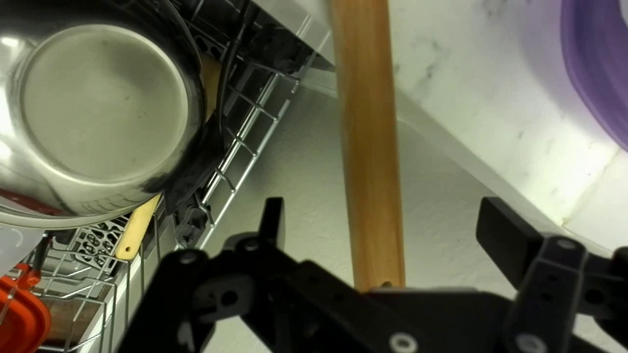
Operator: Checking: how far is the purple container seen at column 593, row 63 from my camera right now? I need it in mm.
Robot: Roughly 129 millimetres from the viewpoint.
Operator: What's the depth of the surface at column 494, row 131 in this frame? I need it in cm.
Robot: Approximately 17.3 centimetres.
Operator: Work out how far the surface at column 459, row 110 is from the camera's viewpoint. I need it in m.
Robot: About 0.159 metres.
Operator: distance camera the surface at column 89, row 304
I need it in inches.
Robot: The surface at column 89, row 304 sits about 21.1 inches away.
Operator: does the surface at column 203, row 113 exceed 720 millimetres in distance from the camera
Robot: Nope.
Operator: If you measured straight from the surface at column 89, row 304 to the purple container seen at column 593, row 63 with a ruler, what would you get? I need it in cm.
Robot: Straight line: 64.0 centimetres.
